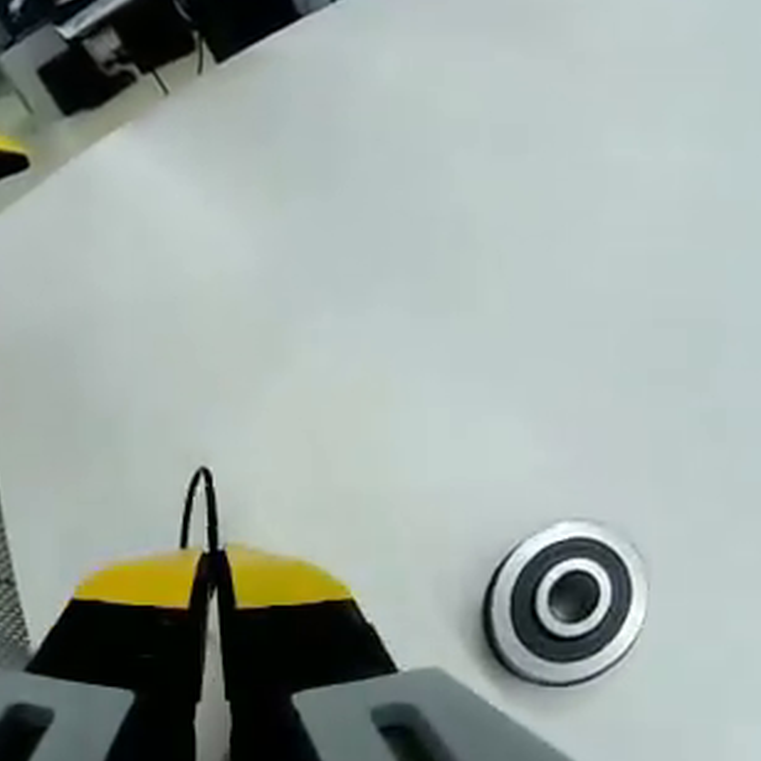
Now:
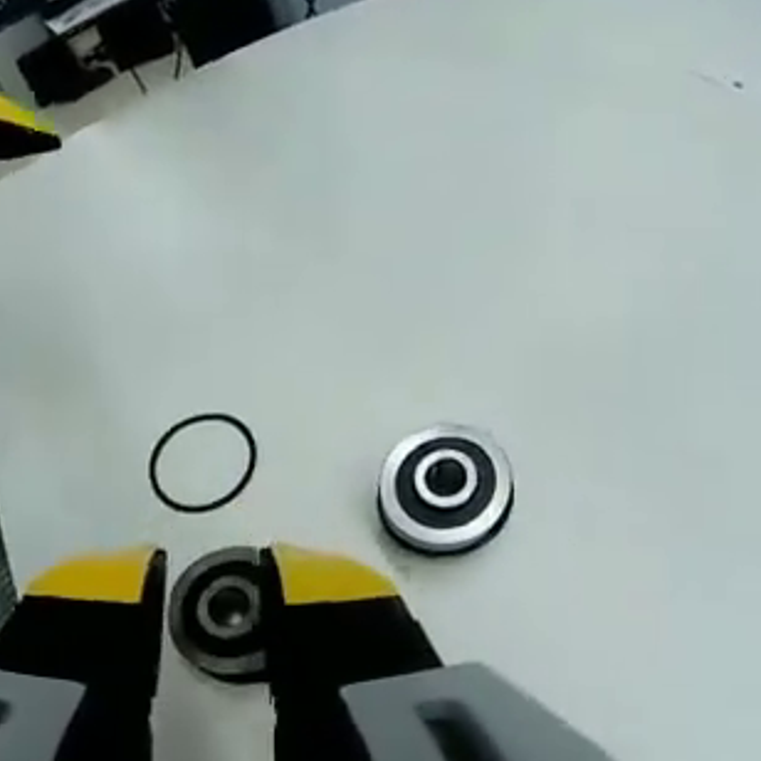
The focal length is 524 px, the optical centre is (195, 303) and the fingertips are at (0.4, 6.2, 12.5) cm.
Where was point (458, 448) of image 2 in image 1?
[590, 555]
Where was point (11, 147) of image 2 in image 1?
out of view
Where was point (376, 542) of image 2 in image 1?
[476, 661]
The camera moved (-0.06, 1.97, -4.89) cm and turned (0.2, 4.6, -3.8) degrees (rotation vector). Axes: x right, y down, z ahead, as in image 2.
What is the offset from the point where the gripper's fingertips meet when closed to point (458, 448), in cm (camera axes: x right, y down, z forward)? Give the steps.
In image 1: (590, 555)
Lens distortion: too large to triangulate
Estimated depth: about 13.9 cm
Right of the camera: about 7.9 cm
Down from the camera: about 4.4 cm
From the fingertips = (right, down, depth) - fingertips = (7.9, 4.4, 13.9) - (0.4, 6.2, 12.5) = (7.5, -1.8, 1.4) cm
Is that point where the fingertips would close? no
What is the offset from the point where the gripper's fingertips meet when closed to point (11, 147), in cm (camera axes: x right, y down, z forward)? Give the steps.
In image 1: out of view, so can't triangulate
Estimated depth: about 21.8 cm
Right of the camera: about -8.3 cm
Down from the camera: about -7.0 cm
From the fingertips = (right, down, depth) - fingertips = (-8.3, -7.0, 21.8) - (0.4, 6.2, 12.5) = (-8.7, -13.2, 9.3) cm
Is that point where the fingertips would close? no
